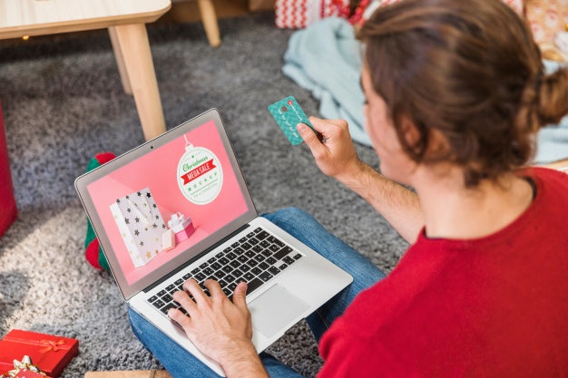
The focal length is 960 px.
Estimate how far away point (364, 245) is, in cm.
184.4
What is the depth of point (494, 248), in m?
1.09
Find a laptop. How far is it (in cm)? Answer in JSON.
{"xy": [200, 234], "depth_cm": 147.0}
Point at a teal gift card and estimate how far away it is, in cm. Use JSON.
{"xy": [289, 118], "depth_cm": 146.4}
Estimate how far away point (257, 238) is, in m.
1.48
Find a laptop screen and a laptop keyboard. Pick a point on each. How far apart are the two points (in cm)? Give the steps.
Laptop screen: at (166, 201), depth ≈ 145.3 cm
Laptop keyboard: at (234, 267), depth ≈ 144.0 cm
Gap across the image ≈ 14.3 cm
Depth gap = 145.3 - 144.0 = 1.3 cm
Total distance = √(gap across the image² + depth gap²) = √(14.3² + 1.3²) = 14.4 cm
